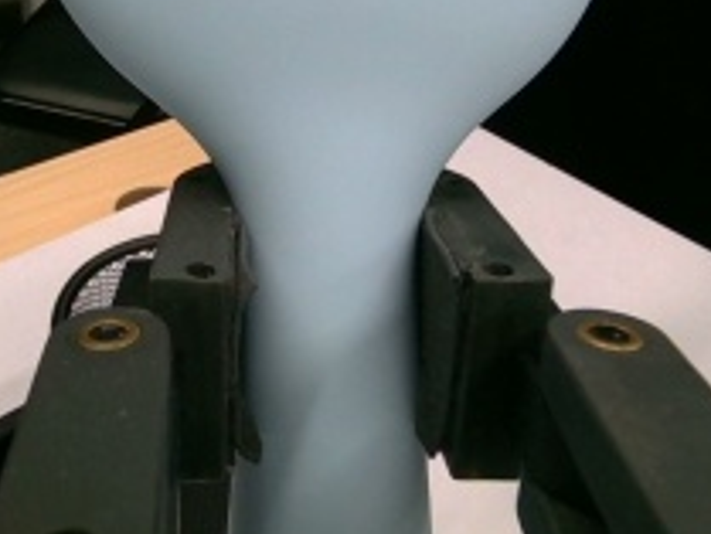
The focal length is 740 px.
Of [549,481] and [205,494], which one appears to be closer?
[549,481]

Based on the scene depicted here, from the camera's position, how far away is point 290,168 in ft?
0.300

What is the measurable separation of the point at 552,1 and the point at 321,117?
0.100ft

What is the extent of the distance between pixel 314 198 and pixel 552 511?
4.4cm

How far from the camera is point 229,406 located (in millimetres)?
83

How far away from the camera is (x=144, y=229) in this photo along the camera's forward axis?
413mm

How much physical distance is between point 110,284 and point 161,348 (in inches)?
7.70

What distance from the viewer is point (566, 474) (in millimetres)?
78

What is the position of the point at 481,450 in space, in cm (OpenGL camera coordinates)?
(1.5, -2.2, -9.2)

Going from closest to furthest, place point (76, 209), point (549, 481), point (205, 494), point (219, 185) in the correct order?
1. point (549, 481)
2. point (219, 185)
3. point (205, 494)
4. point (76, 209)

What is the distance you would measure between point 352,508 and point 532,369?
1.20 inches

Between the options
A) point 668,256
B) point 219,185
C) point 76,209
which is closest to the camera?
point 219,185

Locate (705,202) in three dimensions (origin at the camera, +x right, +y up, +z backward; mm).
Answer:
(310, 59, -694)

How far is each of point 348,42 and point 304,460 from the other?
5.2cm

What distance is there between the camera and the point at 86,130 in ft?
3.076

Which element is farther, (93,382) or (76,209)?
(76,209)

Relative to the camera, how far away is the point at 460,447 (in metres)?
0.091

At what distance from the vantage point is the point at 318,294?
0.308 ft

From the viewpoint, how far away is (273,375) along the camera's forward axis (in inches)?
3.77

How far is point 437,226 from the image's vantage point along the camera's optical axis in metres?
0.095

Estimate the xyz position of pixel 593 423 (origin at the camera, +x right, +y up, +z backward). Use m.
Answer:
(0.020, -0.013, -0.067)

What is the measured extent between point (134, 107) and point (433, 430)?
928 millimetres

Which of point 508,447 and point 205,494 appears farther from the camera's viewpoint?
point 205,494
